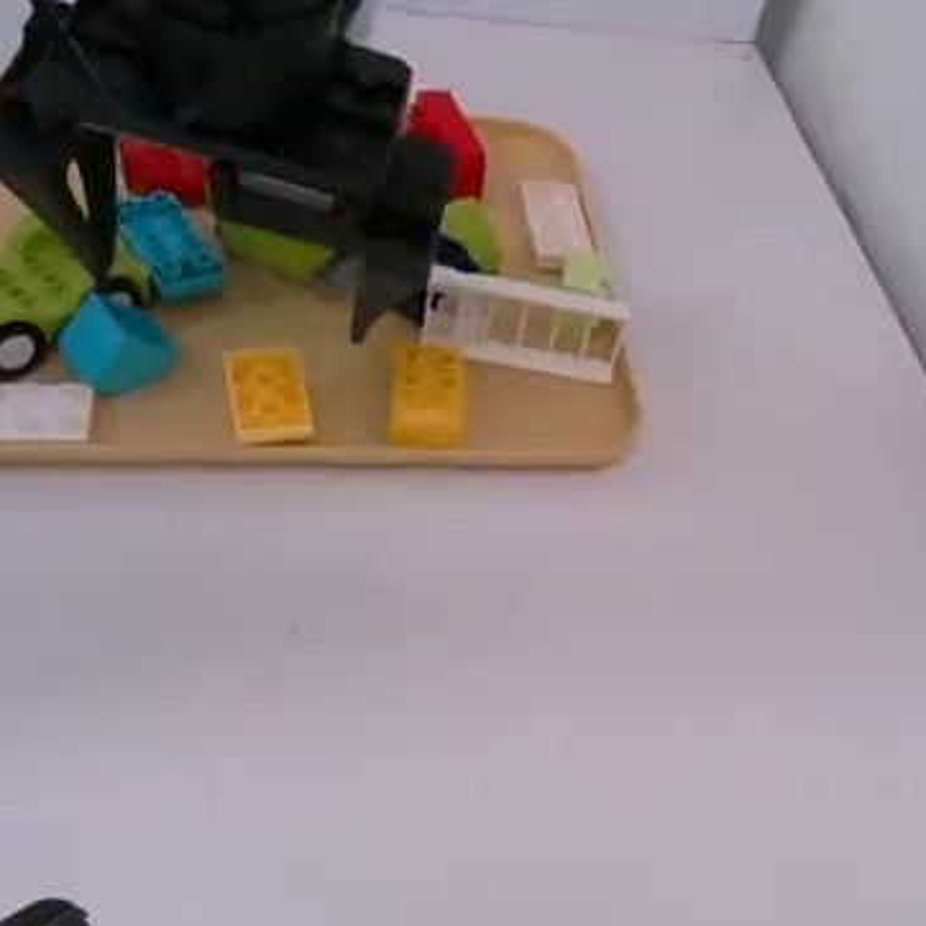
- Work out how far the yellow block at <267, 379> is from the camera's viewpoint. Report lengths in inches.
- Approximately 17.3 in.
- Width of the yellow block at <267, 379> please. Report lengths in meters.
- I'd say 0.032 m.
